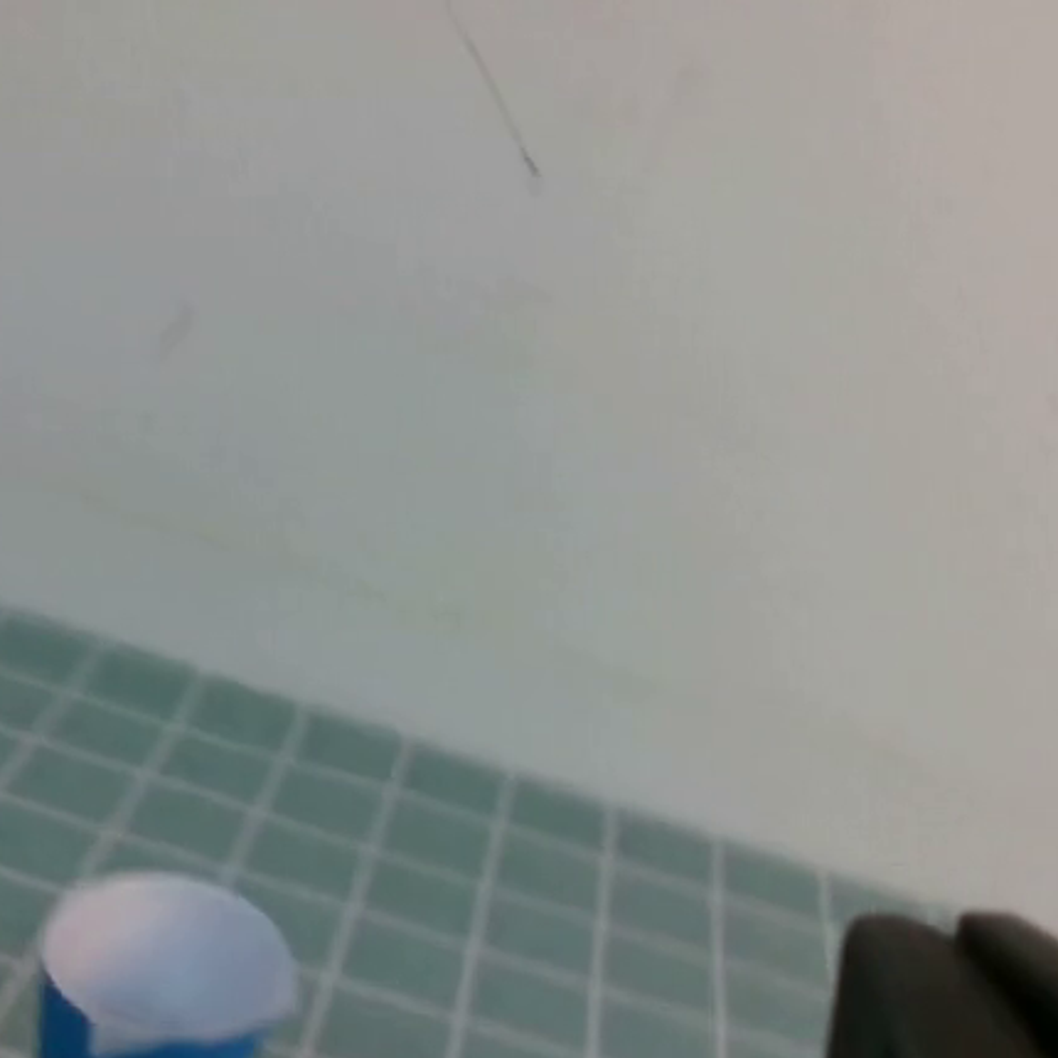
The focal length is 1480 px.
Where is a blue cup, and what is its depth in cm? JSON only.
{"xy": [168, 978], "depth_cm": 33.2}
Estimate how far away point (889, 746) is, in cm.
54.3
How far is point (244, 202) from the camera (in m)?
0.493
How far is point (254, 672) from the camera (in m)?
0.581
